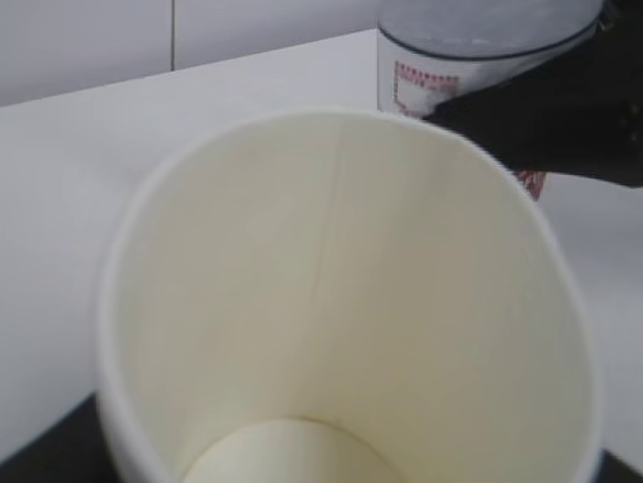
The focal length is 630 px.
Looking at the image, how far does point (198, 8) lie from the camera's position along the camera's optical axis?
1.478 feet

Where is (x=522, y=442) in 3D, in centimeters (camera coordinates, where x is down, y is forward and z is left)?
(2.7, 8.8, -2.7)

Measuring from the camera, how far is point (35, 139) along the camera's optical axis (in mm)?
325

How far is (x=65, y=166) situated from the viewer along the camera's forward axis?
1.002ft

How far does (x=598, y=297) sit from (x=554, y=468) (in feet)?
0.72

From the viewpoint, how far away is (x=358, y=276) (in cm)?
13.3

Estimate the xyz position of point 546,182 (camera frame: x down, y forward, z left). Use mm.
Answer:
(-35, 373, -132)

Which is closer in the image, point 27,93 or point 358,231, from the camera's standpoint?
point 358,231

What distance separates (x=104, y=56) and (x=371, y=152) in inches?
13.65

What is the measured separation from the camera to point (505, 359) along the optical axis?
0.11m

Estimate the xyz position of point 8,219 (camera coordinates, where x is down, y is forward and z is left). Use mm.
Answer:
(-9, 262, 131)

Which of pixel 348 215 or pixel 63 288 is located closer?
pixel 348 215

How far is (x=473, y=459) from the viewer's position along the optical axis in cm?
10.5

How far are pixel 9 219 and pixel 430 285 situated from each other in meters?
0.20

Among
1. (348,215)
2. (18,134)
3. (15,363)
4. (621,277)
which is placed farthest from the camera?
(18,134)

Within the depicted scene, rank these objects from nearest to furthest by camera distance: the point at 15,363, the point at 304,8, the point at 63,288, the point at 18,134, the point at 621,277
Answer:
1. the point at 15,363
2. the point at 63,288
3. the point at 621,277
4. the point at 18,134
5. the point at 304,8

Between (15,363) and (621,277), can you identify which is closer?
(15,363)

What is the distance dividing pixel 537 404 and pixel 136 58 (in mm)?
402

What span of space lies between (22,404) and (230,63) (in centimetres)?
34.2

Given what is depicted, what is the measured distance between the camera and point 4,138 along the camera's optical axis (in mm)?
322

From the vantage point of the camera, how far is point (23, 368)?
19.8 cm

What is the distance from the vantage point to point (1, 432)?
178mm

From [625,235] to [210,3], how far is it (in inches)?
12.67
